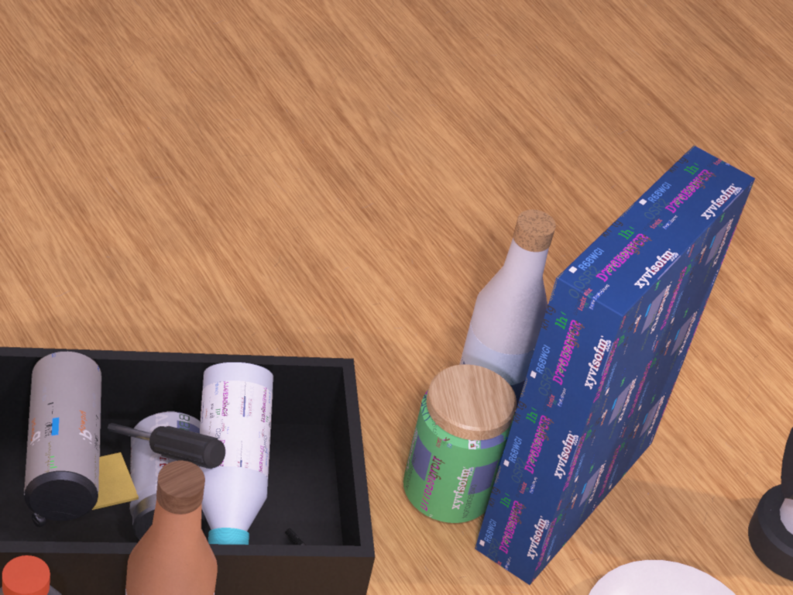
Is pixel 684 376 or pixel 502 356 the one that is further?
pixel 684 376

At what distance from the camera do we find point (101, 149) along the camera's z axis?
5.422 feet

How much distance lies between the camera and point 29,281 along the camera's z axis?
4.960 ft

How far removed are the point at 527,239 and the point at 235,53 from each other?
0.59 metres

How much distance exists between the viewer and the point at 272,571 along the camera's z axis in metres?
1.26

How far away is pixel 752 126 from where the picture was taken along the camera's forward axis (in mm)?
1840

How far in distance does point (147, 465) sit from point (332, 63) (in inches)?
24.91

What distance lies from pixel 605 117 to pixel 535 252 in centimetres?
53.0

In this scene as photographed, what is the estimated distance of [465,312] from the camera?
5.144 ft

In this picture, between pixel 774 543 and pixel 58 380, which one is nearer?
pixel 58 380

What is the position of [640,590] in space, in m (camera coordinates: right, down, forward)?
(0.194, 0.232, 1.358)

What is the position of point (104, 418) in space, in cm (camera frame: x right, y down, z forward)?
(-24.0, 10.0, 140.9)

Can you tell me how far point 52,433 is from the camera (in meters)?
1.26

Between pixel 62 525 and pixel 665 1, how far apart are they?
1.02 meters

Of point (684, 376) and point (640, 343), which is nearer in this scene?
point (640, 343)

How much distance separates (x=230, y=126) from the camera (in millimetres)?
1707

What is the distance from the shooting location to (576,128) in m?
1.79
